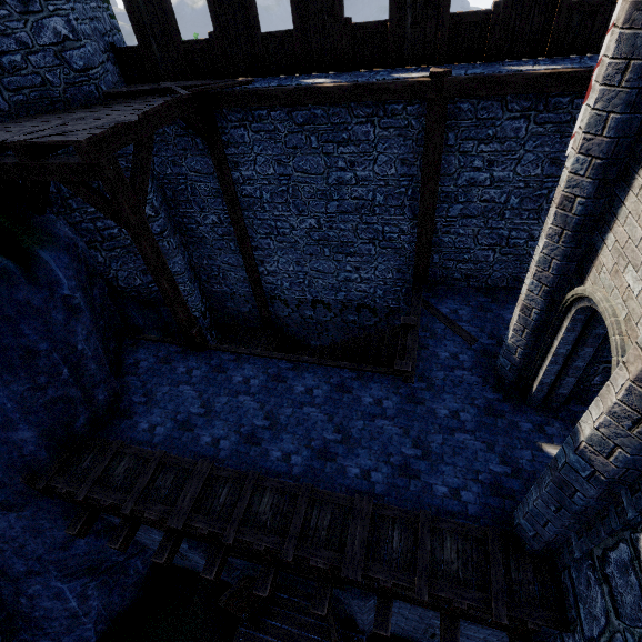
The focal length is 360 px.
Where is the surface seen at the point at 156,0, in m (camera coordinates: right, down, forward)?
(-3.68, -7.17, 7.75)

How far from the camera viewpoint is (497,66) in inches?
259

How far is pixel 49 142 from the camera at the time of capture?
552 cm

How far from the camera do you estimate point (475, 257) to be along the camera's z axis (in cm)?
898

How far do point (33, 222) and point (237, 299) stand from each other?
6.30m

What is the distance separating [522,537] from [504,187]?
663cm

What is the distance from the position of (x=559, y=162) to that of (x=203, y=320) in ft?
34.3

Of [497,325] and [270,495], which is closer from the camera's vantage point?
[270,495]

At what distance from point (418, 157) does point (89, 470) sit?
9276 mm

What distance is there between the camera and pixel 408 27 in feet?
22.7

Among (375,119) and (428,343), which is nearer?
(375,119)

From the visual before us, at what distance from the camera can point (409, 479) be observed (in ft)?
20.5

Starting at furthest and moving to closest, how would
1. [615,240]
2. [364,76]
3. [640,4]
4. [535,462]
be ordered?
[364,76] → [535,462] → [615,240] → [640,4]

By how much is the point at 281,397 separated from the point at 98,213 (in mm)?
6413

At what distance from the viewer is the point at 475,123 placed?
6932 millimetres

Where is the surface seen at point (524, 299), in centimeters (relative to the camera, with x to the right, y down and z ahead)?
(344, -38, 591)

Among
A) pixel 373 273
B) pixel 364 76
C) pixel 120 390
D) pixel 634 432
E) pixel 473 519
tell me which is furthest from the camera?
pixel 373 273

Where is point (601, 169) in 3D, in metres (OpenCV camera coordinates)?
(3.38, -1.83, 4.15)

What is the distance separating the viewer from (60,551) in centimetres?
822

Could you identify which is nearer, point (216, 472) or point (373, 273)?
point (216, 472)

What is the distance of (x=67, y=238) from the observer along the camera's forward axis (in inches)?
284

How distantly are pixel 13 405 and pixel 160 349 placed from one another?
3.05 metres

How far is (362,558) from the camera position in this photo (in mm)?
5442
